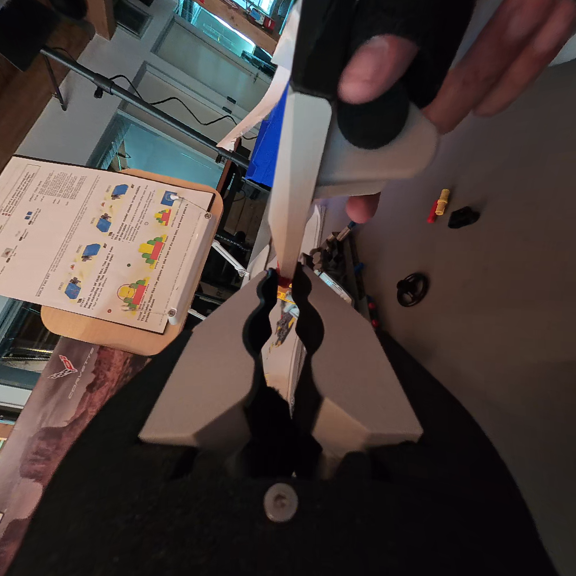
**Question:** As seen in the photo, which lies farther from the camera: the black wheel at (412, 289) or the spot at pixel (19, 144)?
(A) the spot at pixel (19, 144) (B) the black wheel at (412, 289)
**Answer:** (A)

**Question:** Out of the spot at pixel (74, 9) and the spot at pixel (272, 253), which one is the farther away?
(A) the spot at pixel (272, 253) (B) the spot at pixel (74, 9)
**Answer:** (B)

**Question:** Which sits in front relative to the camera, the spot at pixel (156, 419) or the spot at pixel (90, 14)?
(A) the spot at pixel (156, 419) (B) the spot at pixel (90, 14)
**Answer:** (A)

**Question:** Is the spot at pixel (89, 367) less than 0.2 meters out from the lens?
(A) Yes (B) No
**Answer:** (B)

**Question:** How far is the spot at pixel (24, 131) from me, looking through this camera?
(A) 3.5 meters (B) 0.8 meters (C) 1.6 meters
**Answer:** (A)

